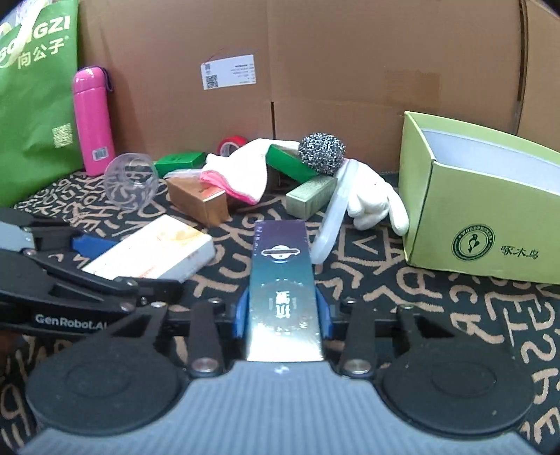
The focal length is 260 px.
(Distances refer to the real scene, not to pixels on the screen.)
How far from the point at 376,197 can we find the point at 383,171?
110 millimetres

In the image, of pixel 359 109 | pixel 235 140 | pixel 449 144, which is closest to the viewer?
pixel 449 144

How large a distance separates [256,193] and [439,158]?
0.209 m

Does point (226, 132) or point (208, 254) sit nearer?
point (208, 254)

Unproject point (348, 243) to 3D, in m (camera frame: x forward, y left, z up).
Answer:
(0.225, -0.058, -0.010)

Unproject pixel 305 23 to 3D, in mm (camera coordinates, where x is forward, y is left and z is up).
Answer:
(227, -25, 241)

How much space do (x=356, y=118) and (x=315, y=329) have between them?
0.265m

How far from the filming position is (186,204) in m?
0.256

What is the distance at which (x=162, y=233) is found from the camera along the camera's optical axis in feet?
0.658

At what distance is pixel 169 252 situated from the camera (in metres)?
0.184

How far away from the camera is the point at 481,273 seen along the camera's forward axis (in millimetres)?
151

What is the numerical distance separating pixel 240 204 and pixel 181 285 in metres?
0.123

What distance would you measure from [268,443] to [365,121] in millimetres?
314

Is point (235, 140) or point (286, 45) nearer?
point (286, 45)

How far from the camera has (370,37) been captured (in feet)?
0.717

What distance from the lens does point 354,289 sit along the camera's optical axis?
0.182 m

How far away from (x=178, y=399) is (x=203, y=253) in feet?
0.525

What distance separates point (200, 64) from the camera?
28.5cm

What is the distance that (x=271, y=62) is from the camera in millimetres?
266

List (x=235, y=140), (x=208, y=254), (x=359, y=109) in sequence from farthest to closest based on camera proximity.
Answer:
(x=235, y=140) → (x=359, y=109) → (x=208, y=254)

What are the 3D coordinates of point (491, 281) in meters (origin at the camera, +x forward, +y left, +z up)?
(0.167, -0.177, -0.041)

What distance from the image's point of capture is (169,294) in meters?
0.165

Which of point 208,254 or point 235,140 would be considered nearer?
point 208,254
